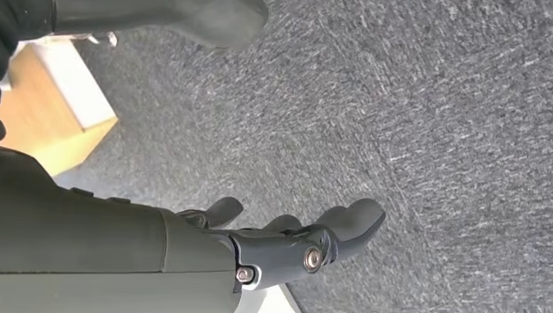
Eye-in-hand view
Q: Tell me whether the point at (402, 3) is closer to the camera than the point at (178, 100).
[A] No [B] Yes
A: B
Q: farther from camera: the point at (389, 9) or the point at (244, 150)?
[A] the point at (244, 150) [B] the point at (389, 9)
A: A
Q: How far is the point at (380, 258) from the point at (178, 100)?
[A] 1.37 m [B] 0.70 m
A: B
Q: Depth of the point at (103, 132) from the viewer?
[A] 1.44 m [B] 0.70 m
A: A
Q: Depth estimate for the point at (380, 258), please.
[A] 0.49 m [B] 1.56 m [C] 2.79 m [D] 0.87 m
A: D
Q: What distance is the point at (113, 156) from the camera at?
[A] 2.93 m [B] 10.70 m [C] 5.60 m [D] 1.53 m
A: D
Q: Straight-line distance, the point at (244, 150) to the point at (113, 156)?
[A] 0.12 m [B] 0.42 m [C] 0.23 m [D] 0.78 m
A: D
